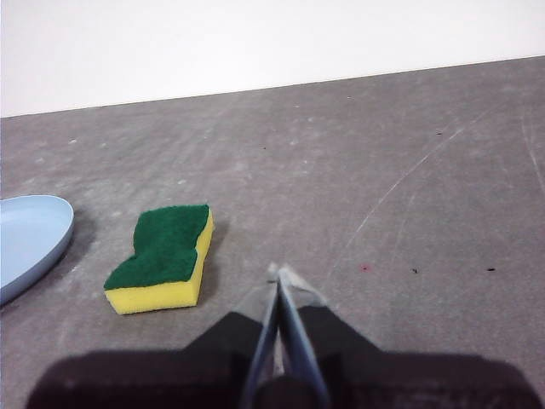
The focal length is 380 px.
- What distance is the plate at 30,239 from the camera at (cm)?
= 41
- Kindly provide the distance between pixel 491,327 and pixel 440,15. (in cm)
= 61
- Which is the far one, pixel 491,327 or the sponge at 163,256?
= sponge at 163,256
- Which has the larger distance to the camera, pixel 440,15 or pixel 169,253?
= pixel 440,15
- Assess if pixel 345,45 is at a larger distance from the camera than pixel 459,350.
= yes
